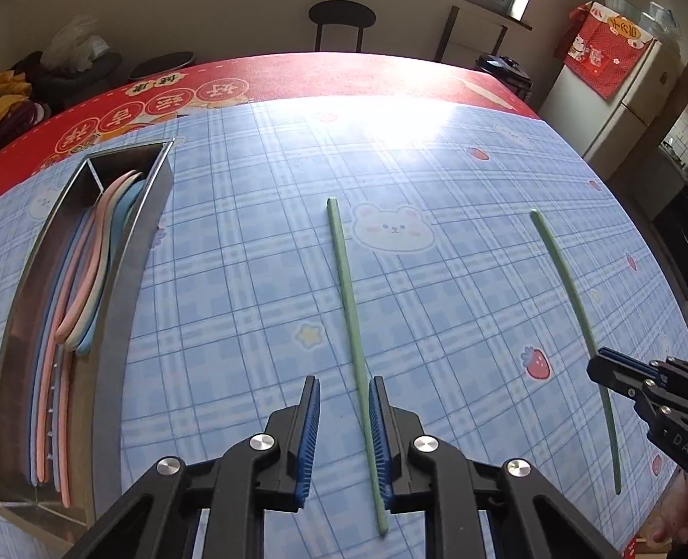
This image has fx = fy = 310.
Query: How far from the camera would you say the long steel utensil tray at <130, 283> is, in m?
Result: 0.159 metres
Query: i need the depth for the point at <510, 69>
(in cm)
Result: 93.3 centimetres
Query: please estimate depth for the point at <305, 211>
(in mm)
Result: 229 millimetres
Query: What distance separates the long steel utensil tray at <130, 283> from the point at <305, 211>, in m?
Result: 0.134 metres
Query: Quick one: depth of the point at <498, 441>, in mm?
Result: 157 millimetres
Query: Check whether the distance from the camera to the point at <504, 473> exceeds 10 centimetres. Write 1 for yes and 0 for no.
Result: 0
